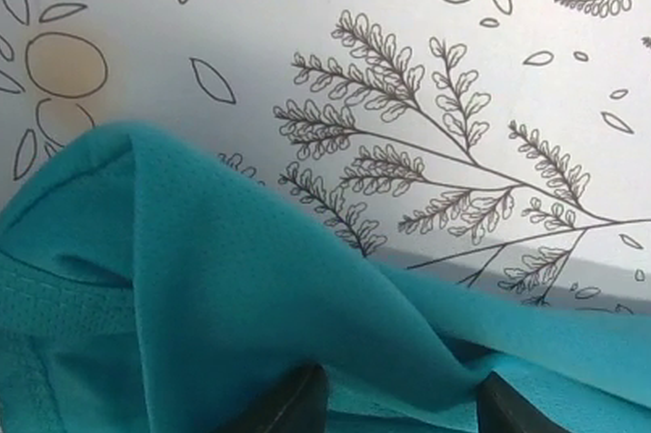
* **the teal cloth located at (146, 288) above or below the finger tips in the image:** Above.
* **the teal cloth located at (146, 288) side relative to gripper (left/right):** Left.
